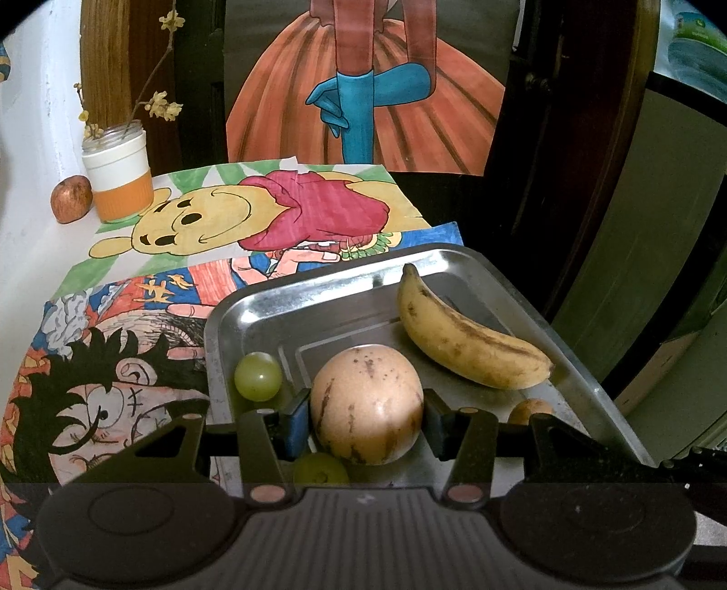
[request] Teleop here, how wide is the round tan fruit at [367, 398] so I can set the jaws?
[1] 4 centimeters
[2] 2 centimeters
[reply] 1
[request] Who's closer to the camera, the steel tray at [304, 318] or the green grape at [258, 376]?
[1] the green grape
[2] the steel tray
[reply] 1
